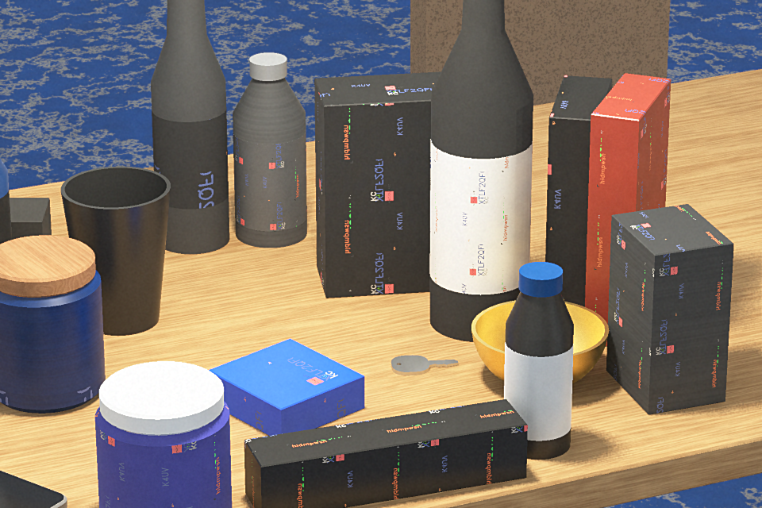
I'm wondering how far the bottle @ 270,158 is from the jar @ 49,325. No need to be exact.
1 ft

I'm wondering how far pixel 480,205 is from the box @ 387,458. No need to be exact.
1 ft

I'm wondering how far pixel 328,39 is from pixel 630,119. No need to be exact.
11 ft

